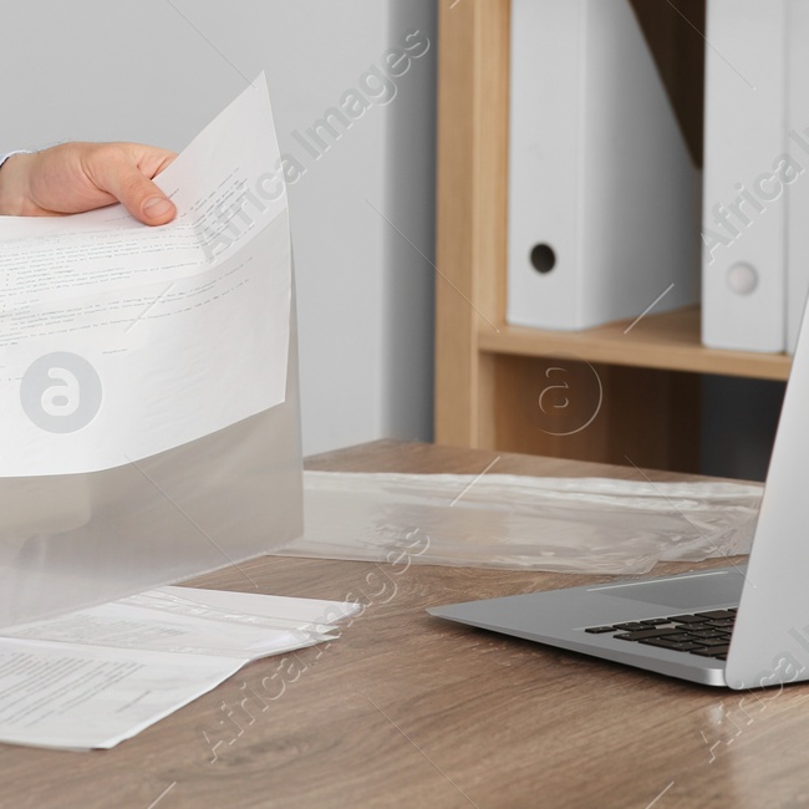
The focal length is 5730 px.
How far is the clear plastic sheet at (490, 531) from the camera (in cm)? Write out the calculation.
Edge pixels: (304, 516), (755, 531)
True size: about 31.0 cm
Size in the image = sqrt((755 - 304)^2 + (531 - 516)^2) = 451 px
Distance from the camera = focal length * true size / size in the image = 5730 * 31.0 / 451 = 393.9 cm
